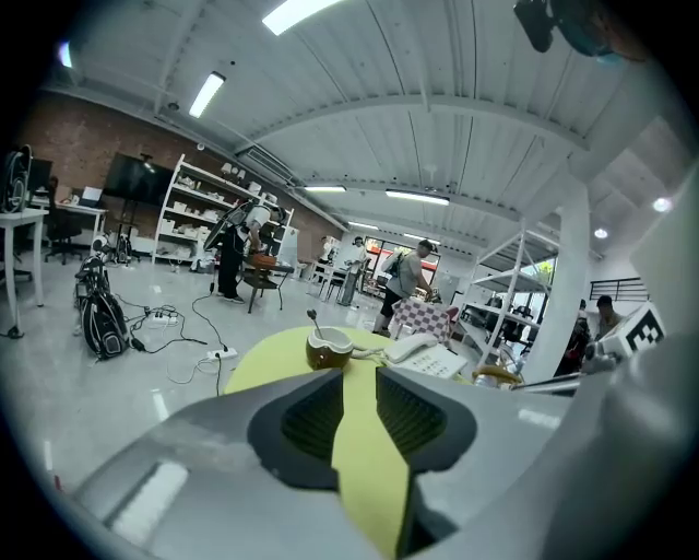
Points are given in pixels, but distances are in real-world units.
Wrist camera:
[request] distance the spot at pixel [347, 153] and the spot at pixel [364, 161]
[reply] That's roughly 0.31m.
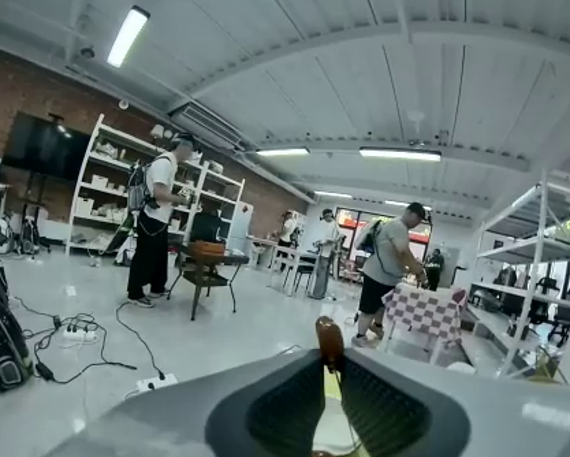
[request] distance the spot at pixel [160, 205] and the spot at pixel [418, 85]
[reply] That's roughly 2.65m.
